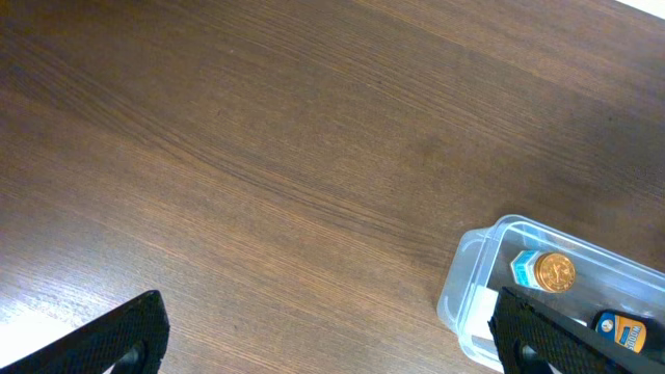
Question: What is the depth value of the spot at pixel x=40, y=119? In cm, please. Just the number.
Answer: 39.5

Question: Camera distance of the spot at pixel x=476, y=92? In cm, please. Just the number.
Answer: 42.4

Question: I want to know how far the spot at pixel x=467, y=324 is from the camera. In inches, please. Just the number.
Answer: 11.3

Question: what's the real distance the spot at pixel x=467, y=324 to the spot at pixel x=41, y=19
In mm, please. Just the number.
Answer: 590

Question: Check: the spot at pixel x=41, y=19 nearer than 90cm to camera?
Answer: Yes.

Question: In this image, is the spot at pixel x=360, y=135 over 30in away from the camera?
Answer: No.

